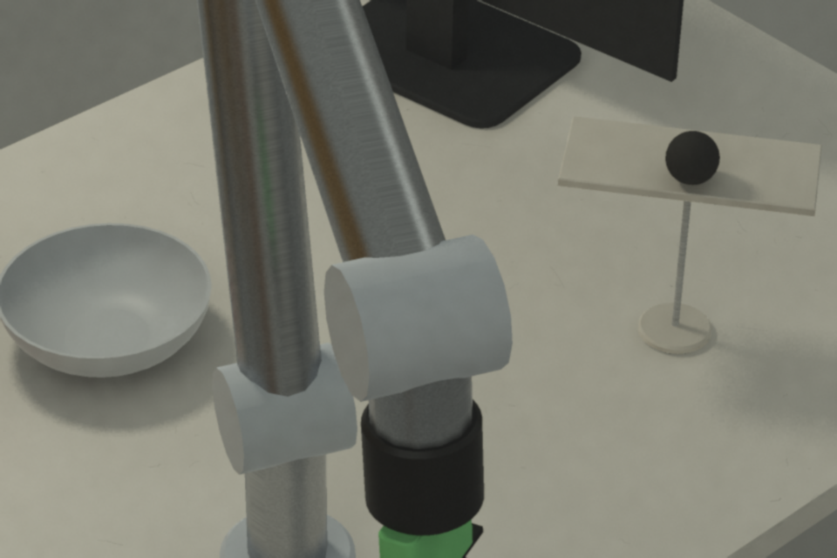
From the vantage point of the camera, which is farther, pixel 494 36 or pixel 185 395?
pixel 494 36

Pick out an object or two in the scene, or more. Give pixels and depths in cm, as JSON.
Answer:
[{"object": "bowl", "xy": [104, 298], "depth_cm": 220.1}]

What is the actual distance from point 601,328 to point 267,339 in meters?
0.479

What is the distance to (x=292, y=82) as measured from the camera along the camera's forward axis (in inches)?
58.91

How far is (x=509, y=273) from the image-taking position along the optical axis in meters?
2.245

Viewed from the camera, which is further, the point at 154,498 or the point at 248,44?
the point at 154,498

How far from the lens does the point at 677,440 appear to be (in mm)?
2080

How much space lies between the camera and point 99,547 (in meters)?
1.977

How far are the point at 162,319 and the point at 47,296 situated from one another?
0.099 meters

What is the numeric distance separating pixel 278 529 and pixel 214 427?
0.744 feet

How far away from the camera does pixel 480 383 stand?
6.993ft

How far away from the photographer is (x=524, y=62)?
2481 mm

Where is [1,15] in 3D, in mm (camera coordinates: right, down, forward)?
(-410, -259, 2550)

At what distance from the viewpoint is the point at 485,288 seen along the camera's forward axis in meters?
1.414

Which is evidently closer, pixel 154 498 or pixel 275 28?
pixel 275 28

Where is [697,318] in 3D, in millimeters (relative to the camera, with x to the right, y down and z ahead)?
(235, 33, 2188)

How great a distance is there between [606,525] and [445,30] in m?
0.625

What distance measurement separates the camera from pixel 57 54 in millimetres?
2626
